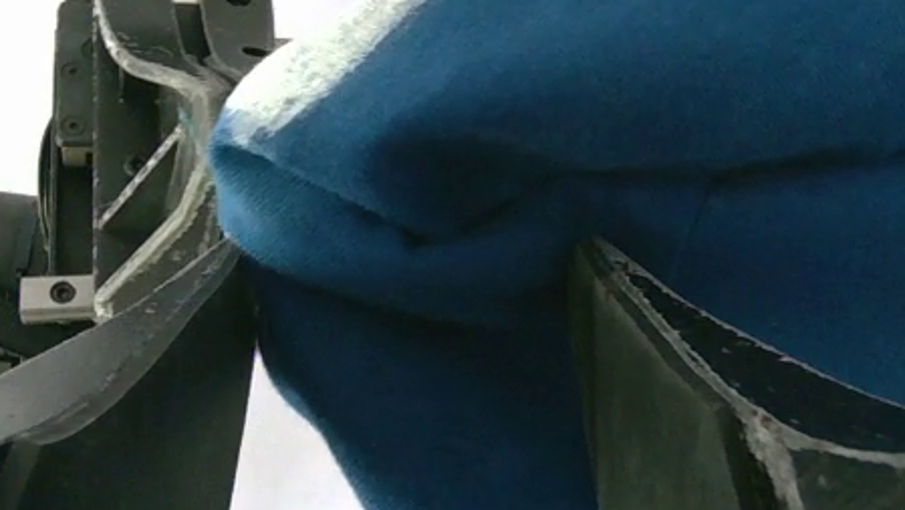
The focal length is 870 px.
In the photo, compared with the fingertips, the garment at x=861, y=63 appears higher.
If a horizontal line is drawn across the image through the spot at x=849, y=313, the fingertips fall above it.
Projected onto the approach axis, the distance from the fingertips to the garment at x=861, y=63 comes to 12 mm.
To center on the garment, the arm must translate right.
